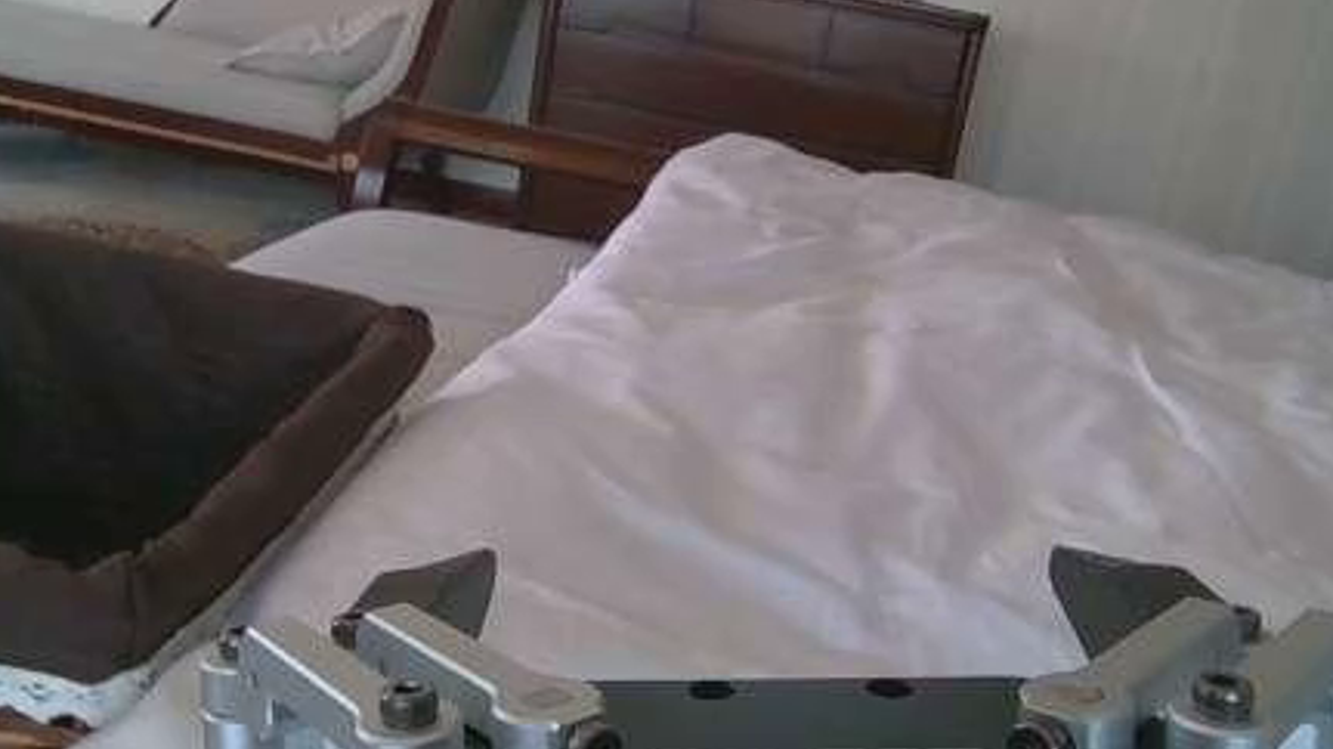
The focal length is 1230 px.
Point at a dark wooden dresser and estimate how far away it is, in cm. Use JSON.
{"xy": [666, 47], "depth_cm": 321.4}
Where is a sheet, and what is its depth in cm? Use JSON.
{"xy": [805, 431], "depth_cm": 68.3}
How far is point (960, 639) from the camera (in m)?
0.505
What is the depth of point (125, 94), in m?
3.094
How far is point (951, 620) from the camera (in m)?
0.518
